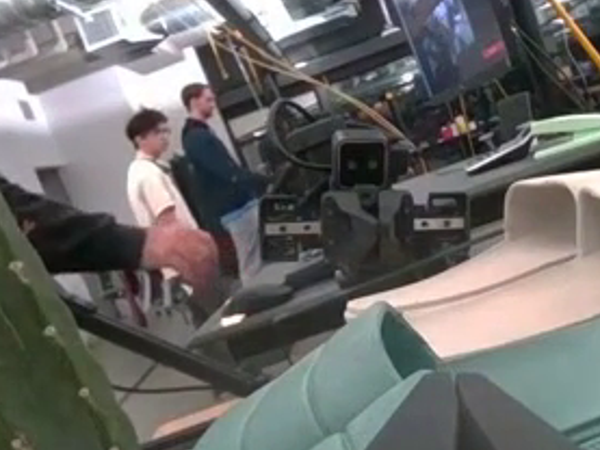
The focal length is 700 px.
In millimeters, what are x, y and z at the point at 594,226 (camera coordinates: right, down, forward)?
(151, 0, 341)

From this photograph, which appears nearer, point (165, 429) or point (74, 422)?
point (74, 422)

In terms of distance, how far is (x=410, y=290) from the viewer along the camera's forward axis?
0.395 m

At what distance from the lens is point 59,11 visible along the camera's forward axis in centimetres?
513.9

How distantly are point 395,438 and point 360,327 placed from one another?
133 millimetres

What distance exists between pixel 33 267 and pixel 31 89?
527.7 cm

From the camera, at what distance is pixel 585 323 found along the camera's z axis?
0.259 metres

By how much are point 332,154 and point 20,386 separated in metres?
0.381

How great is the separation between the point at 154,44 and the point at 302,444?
5.318 metres

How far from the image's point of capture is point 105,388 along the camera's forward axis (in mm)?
350

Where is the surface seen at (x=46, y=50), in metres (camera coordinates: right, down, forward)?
(-1.738, -1.204, 5.230)

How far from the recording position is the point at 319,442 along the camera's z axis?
180 mm

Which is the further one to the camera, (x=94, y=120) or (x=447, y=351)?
(x=94, y=120)

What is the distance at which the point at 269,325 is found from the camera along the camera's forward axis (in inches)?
43.77

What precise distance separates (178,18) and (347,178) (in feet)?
16.004

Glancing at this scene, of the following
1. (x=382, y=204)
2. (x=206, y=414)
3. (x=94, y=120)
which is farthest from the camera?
(x=94, y=120)

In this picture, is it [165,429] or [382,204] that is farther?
[165,429]

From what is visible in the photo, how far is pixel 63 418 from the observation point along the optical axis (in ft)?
1.048

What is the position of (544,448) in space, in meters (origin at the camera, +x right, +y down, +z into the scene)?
(0.027, 0.025, 0.073)

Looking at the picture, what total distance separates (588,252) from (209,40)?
510.4 centimetres

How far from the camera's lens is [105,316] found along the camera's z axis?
80.9 cm

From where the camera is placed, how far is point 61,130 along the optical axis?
5.222m

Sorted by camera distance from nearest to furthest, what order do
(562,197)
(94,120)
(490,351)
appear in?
1. (490,351)
2. (562,197)
3. (94,120)
